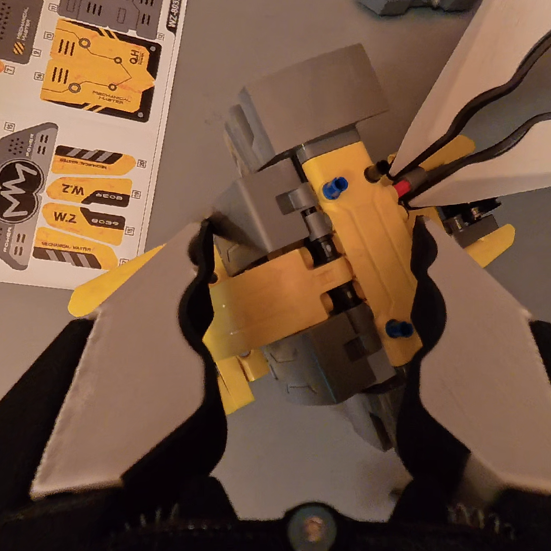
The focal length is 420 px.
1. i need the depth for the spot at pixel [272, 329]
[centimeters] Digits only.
13.5
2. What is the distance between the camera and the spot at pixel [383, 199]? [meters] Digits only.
0.136
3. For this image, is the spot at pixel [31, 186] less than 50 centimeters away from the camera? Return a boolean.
true
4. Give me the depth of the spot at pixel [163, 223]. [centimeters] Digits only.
24.4
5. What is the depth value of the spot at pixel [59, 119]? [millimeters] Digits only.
241
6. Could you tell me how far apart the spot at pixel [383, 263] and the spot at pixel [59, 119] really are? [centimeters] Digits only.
20.2
